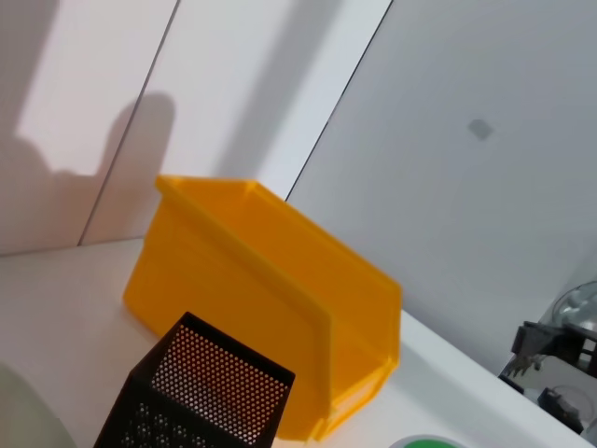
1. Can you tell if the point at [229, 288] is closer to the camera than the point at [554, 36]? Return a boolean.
true
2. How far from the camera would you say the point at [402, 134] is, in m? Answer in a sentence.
In this image, the depth of the point at [402, 134] is roughly 0.812 meters.
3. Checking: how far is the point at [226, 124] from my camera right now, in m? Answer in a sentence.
From the viewpoint of this photo, the point at [226, 124] is 0.633 meters away.
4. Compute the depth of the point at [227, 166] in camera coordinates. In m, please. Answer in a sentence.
Measured from the camera, the point at [227, 166] is 0.686 meters away.
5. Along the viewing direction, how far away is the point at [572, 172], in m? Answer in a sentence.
The camera depth at the point at [572, 172] is 0.728 meters.
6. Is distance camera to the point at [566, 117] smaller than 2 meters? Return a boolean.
true
